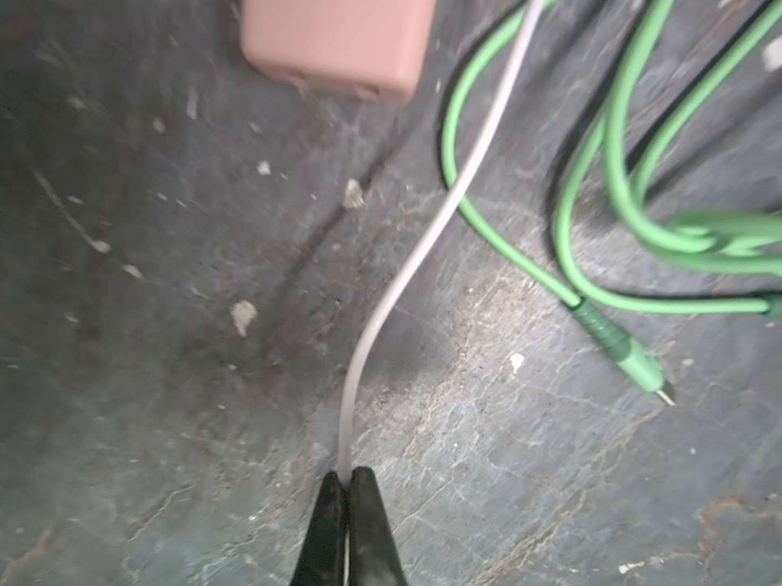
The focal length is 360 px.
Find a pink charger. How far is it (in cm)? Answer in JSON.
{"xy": [337, 32], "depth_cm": 7.7}
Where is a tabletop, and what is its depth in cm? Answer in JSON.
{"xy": [112, 373], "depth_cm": 13.0}
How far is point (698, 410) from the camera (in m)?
0.115
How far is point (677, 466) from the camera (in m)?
0.121
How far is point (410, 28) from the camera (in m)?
0.076
